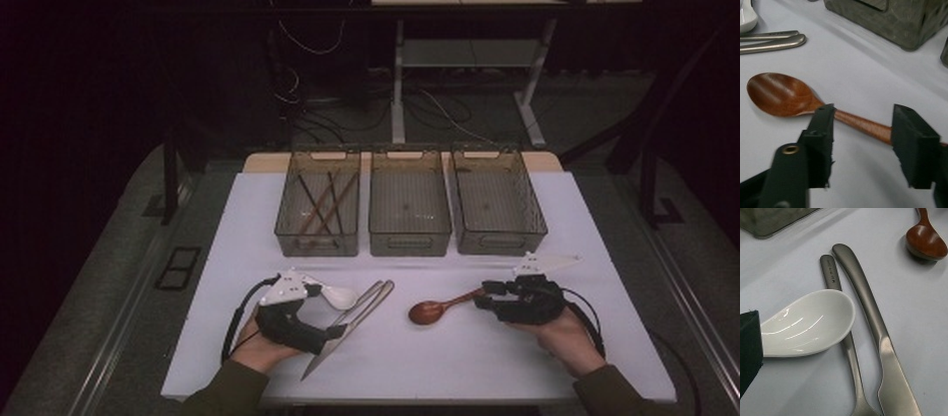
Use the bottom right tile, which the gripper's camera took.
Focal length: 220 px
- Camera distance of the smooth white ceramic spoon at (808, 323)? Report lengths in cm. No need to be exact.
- Depth: 14 cm.
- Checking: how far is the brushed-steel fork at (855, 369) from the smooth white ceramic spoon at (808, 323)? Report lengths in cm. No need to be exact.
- It's about 4 cm.
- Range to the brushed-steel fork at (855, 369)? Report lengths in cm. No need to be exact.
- Somewhere near 13 cm.
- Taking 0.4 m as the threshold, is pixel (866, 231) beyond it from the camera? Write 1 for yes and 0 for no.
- 0
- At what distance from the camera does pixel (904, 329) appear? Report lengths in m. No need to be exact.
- Roughly 0.16 m.
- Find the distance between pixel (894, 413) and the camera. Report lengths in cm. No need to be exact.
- Somewhere near 12 cm.
